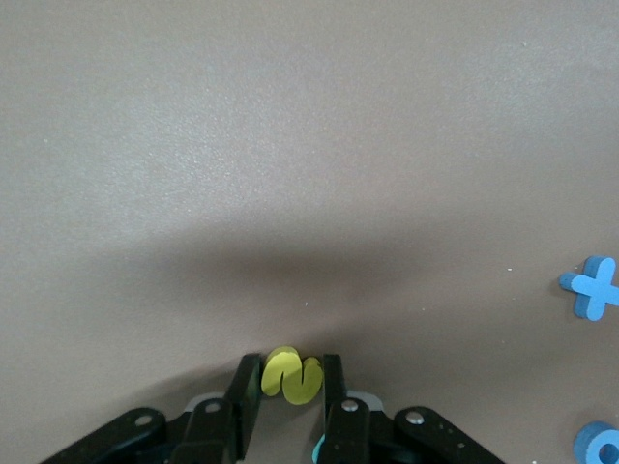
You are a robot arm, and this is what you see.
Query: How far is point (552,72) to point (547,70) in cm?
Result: about 0.3 centimetres
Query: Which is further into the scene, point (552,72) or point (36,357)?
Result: point (552,72)
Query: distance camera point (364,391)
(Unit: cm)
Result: about 16.7 centimetres
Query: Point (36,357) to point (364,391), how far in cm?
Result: about 13.5 centimetres
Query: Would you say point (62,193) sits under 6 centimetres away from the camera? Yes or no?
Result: no
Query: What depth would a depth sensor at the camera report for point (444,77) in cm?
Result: about 16.3 centimetres
